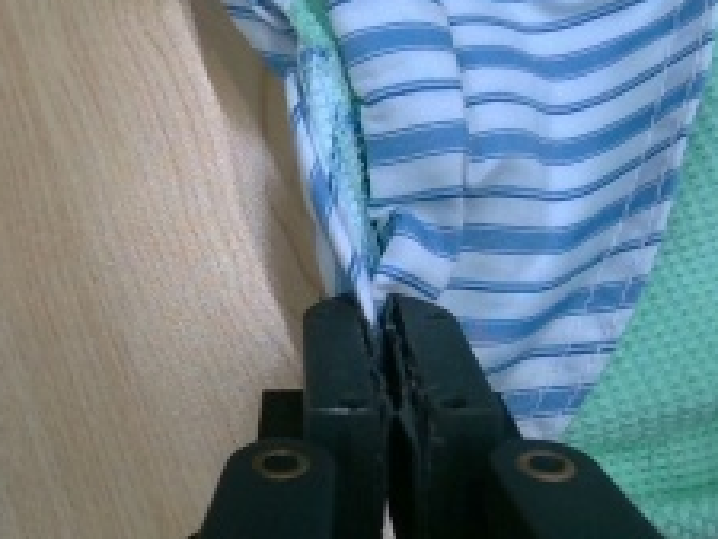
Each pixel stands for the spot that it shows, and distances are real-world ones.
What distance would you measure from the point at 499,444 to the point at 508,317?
3.8cm

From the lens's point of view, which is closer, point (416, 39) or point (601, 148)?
point (416, 39)

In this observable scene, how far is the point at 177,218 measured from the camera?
12.5 centimetres

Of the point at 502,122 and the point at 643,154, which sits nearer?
the point at 502,122

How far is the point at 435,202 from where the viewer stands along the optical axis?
0.100m

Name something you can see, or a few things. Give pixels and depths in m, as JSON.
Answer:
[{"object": "striped cloth", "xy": [518, 103], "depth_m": 0.127}]

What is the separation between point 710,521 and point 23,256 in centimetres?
13.0

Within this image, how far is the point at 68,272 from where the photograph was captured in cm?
11.8

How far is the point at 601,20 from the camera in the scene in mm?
146

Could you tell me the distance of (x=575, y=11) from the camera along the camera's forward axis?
147mm

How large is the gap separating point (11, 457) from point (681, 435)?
0.386 feet

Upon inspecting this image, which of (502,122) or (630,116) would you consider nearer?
(502,122)

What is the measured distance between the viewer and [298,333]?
0.403 feet

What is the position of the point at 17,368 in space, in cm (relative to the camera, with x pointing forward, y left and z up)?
(11.2, 5.7, -1.7)

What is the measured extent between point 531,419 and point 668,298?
0.160ft

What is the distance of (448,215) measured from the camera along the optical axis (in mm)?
101

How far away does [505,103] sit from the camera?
12.1 centimetres

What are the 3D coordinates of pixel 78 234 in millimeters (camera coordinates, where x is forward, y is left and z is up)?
(121, 50, 6)
